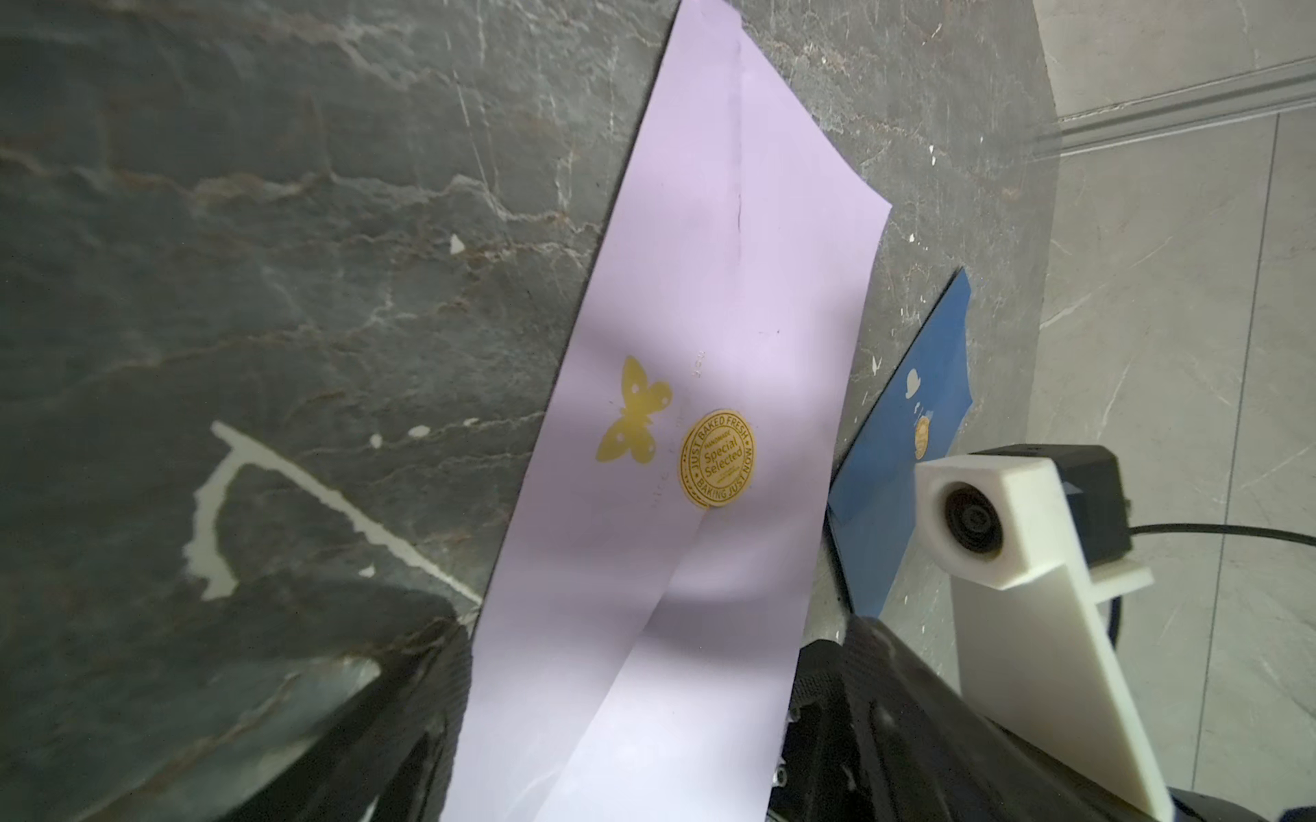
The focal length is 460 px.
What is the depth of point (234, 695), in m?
0.07
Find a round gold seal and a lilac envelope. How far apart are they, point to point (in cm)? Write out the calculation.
Round gold seal: at (720, 440), depth ≈ 15.1 cm
Lilac envelope: at (632, 672), depth ≈ 13.3 cm
Gap in the image plane ≈ 6.7 cm
Depth gap = 15.1 − 13.3 = 1.8 cm
Straight-line distance = √(gap in the image plane² + depth gap²) = √(6.7² + 1.8²) = 6.9 cm
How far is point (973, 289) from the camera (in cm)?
34.9
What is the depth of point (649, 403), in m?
0.13
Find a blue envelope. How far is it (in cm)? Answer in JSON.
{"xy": [920, 409], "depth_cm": 28.1}
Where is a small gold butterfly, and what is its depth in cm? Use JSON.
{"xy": [646, 398], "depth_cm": 12.7}
